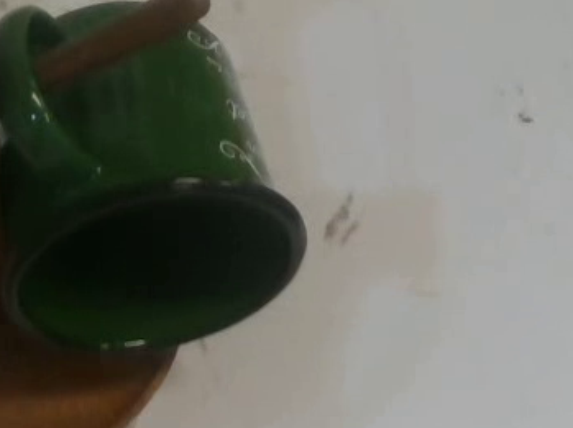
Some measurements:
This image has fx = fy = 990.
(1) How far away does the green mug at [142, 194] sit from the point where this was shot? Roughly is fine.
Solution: That's 26 cm.
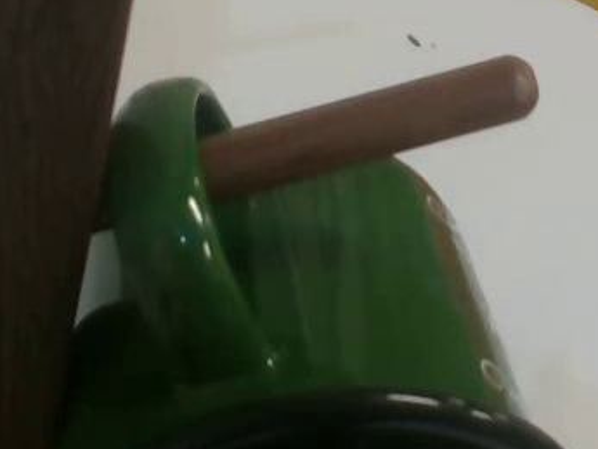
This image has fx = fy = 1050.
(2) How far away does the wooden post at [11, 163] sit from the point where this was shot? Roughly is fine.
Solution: That's 14 cm.
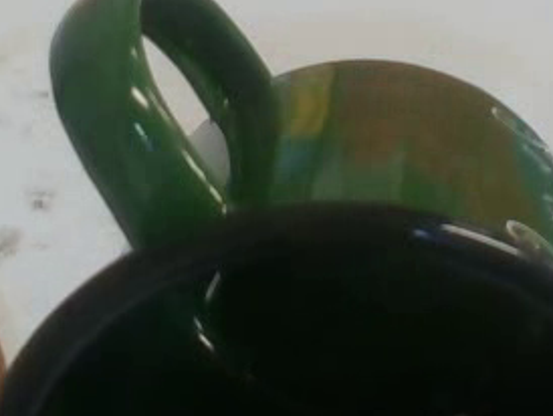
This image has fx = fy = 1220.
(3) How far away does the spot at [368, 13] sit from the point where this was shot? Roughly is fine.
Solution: That's 45 cm.
